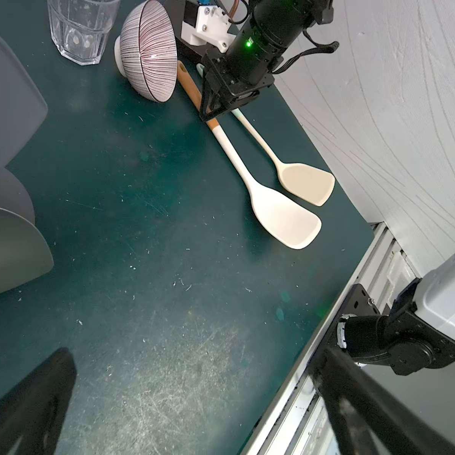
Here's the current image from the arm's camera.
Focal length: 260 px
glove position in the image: Glove not visible
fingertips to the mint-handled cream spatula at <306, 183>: 15.9 in
